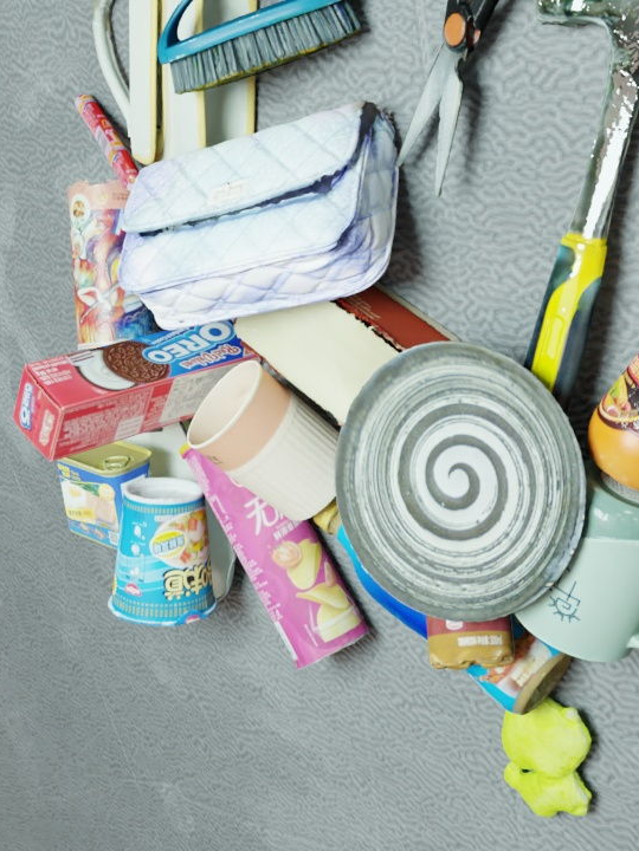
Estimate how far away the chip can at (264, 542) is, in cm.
91.1
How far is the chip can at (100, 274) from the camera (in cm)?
93.7
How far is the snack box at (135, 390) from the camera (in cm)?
86.2
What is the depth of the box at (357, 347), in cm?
79.5
